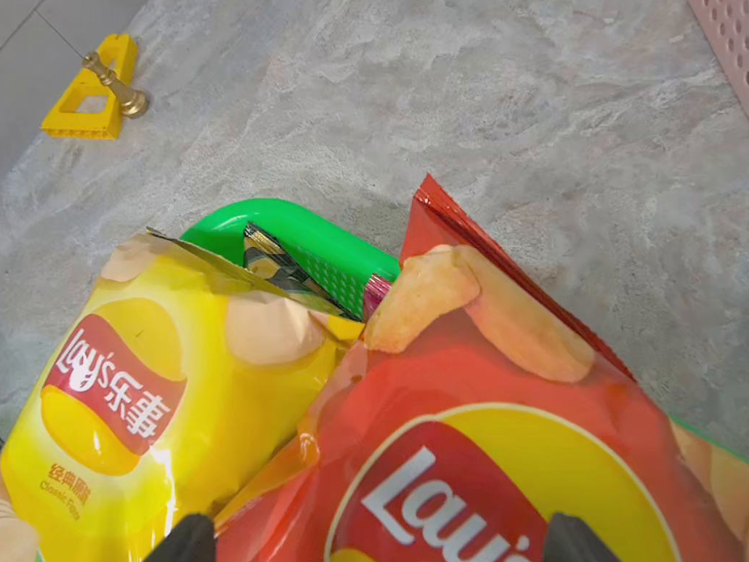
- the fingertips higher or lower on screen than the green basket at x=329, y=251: lower
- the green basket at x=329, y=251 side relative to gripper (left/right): left
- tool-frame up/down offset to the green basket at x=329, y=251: down: 36 mm
